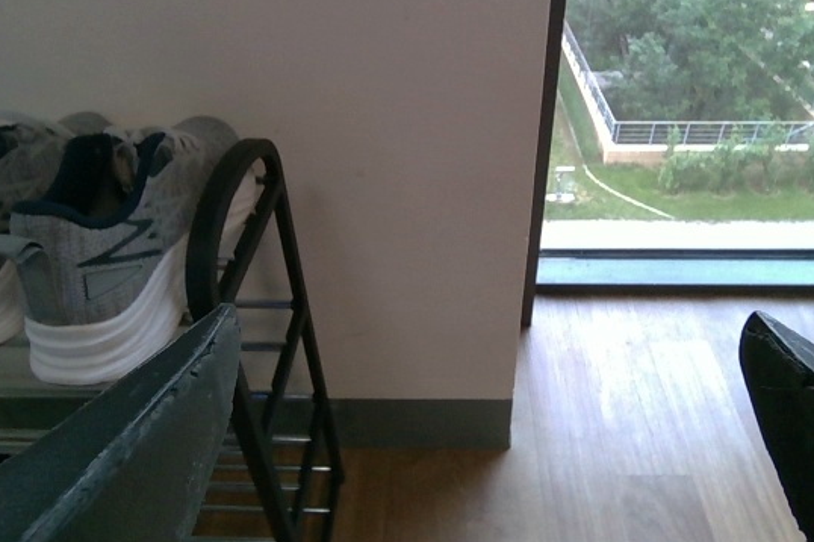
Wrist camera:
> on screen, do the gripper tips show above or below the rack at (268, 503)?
above
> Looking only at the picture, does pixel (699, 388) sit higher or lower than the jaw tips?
lower
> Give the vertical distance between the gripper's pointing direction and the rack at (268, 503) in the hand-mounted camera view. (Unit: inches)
down: 14.6 inches
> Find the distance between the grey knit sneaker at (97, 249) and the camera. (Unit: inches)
approx. 13.5 inches
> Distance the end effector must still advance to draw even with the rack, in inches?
approx. 8.0 inches
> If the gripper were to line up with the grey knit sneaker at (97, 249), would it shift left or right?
left
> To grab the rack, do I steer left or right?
left
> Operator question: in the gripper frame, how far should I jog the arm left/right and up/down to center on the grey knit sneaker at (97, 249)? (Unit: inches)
left: 8.1 inches, down: 5.1 inches
